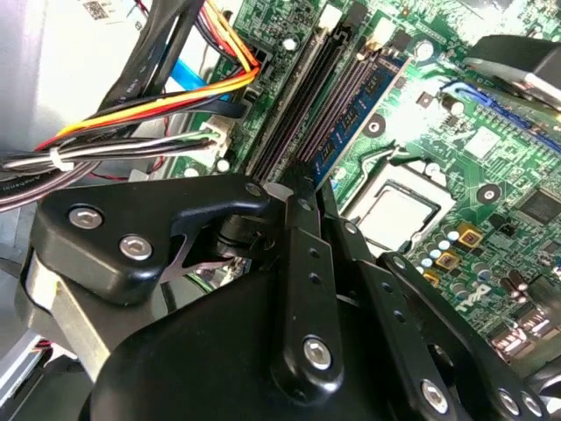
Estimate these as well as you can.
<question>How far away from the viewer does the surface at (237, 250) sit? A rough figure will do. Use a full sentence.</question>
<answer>The estimated depth of the surface at (237, 250) from the camera is 11 cm.</answer>
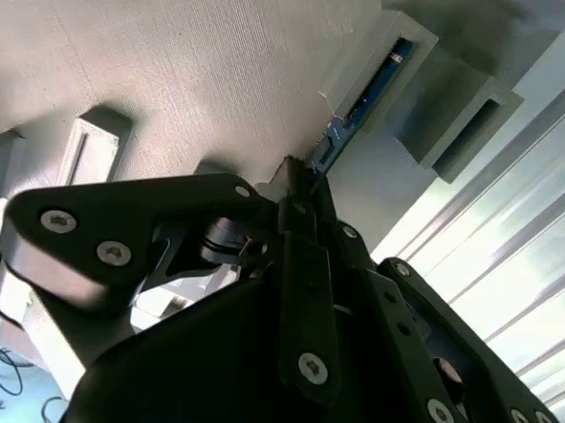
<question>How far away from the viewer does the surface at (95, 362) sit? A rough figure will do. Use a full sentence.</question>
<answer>The estimated depth of the surface at (95, 362) from the camera is 6 cm.</answer>
